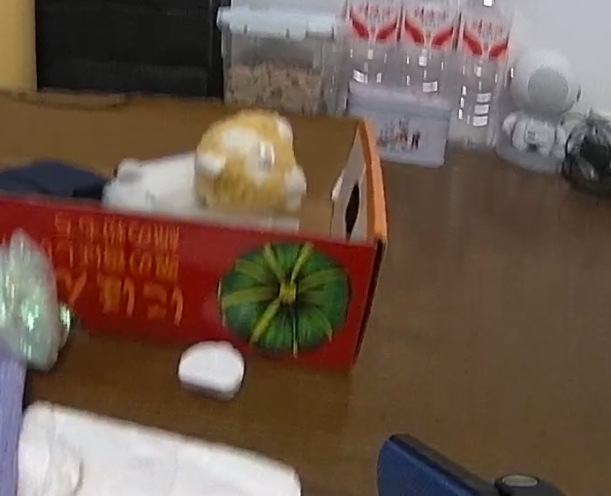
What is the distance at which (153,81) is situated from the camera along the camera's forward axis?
65.8 centimetres

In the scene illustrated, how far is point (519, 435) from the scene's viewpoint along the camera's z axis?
0.285 m

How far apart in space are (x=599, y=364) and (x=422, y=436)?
0.141m

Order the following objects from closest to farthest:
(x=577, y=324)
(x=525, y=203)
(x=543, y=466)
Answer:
(x=543, y=466) → (x=577, y=324) → (x=525, y=203)

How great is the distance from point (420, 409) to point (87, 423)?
0.148 m

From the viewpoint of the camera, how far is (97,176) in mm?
405

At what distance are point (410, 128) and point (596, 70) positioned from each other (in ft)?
0.939

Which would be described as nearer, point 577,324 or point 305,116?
point 577,324

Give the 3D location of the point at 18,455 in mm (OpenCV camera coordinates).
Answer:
(-99, 73, 206)

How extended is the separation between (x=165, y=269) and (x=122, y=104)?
24.5 cm

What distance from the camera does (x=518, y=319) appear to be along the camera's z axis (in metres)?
0.384

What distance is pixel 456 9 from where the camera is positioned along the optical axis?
2.241ft

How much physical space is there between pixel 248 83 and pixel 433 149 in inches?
7.69

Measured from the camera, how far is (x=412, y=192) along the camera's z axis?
22.37 inches

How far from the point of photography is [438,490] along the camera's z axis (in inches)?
4.25

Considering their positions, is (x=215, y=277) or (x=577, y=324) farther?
(x=577, y=324)

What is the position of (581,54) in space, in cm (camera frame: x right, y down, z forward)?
(34.0, -23.0, 71.8)

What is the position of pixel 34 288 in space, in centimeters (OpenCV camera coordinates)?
(-11.3, 1.7, 25.9)

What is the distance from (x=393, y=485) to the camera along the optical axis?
0.126 meters

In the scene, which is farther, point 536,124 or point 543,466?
point 536,124

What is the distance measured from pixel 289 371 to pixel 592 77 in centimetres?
61.4

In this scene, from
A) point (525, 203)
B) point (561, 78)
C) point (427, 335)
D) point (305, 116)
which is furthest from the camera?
point (561, 78)

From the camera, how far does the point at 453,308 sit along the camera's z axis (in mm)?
386
